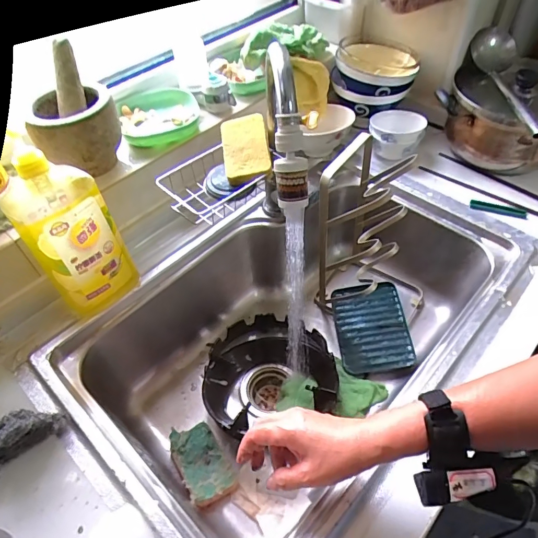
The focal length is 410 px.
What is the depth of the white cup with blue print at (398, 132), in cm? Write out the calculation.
Edges: (368, 128), (427, 128)
True size ~ 11.8 cm
Apparent size = 427 - 368 = 59 px
Distance from the camera = focal length * true size / apparent size = 410 * 11.8 / 59 = 82.0 cm
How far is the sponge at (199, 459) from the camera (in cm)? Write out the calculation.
Edges: (173, 428), (208, 505)
True size ~ 13.3 cm
Apparent size = sqrt((208 - 173)**2 + (505 - 428)**2) = 85 px
Distance from the camera = focal length * true size / apparent size = 410 * 13.3 / 85 = 64.2 cm
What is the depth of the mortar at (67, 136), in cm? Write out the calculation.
Edges: (25, 129), (121, 129)
True size ~ 14.4 cm
Apparent size = 121 - 25 = 96 px
Distance from the camera = focal length * true size / apparent size = 410 * 14.4 / 96 = 61.5 cm
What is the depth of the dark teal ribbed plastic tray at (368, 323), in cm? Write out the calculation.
Edges: (360, 285), (378, 373)
True size ~ 17.2 cm
Apparent size = sqrt((378 - 360)**2 + (373 - 285)**2) = 90 px
Distance from the camera = focal length * true size / apparent size = 410 * 17.2 / 90 = 78.4 cm
